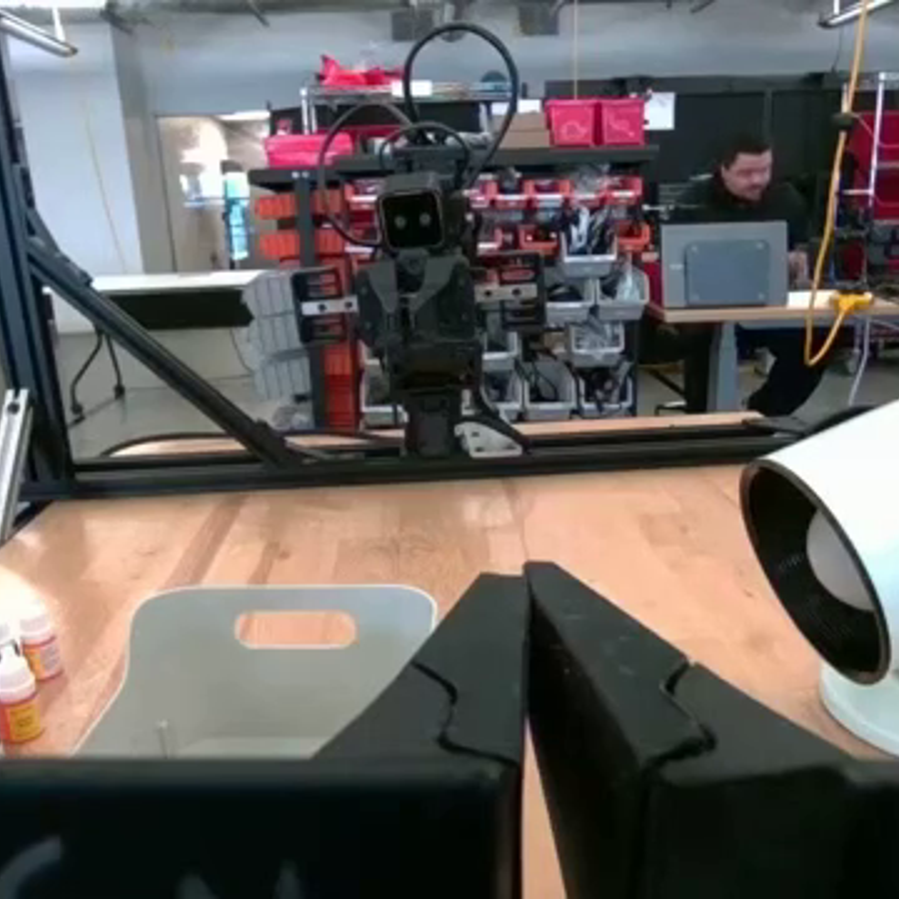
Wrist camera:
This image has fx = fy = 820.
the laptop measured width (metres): 0.21
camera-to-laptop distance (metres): 2.20
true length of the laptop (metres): 0.33
